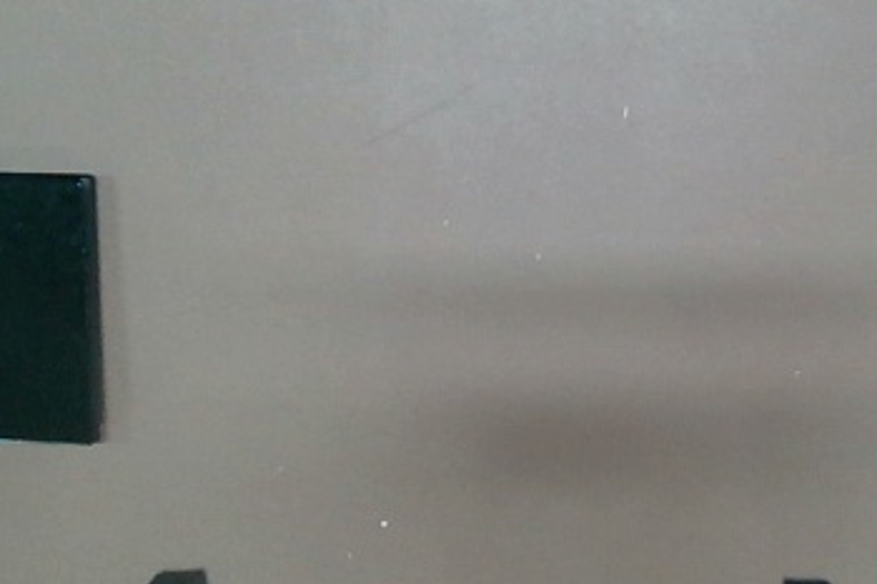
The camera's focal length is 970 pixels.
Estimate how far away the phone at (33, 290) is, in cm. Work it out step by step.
Real size ≈ 15.5 cm
Edges: (29, 174), (39, 440)
Apparent size = sqrt((39 - 29)^2 + (440 - 174)^2) = 266 px
Distance = focal length * real size / apparent size = 970 * 15.5 / 266 = 56.5 cm
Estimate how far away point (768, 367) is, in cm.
55.4
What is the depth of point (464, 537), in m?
0.571
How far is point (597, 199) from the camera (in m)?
0.544
